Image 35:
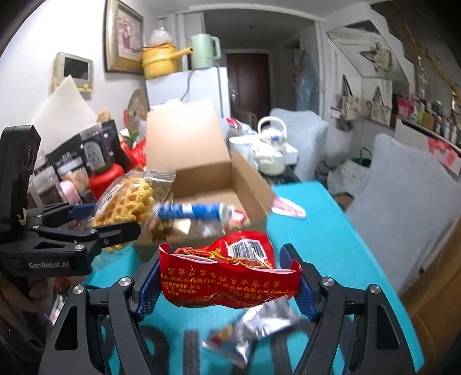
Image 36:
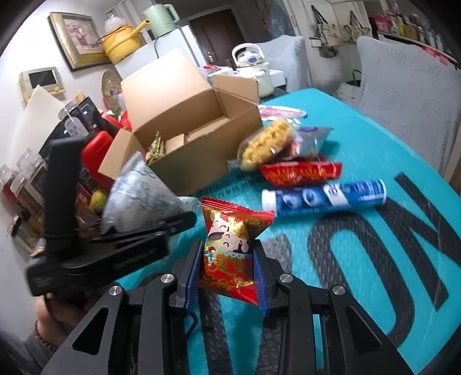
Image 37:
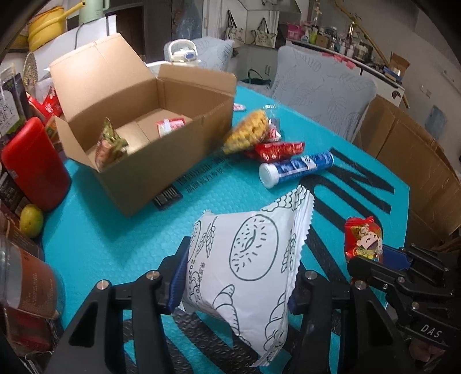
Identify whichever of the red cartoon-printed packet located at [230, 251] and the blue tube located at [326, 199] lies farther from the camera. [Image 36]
blue tube
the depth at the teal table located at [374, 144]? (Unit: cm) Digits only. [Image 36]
20.3
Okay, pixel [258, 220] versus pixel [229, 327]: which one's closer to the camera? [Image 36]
pixel [258, 220]
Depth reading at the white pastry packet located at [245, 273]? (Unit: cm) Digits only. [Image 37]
6.7
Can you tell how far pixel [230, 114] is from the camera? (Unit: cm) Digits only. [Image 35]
103.2
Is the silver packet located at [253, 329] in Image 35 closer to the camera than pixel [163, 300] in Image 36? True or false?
False.
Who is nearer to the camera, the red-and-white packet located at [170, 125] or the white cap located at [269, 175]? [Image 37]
white cap
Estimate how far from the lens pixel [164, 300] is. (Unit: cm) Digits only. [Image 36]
6.1
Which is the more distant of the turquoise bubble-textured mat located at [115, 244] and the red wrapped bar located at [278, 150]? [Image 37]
red wrapped bar
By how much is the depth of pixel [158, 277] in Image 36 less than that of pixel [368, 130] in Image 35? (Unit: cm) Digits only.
148.0
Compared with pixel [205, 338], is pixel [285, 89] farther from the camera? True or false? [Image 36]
True.
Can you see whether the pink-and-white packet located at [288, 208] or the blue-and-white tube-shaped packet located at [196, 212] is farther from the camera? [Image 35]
pink-and-white packet
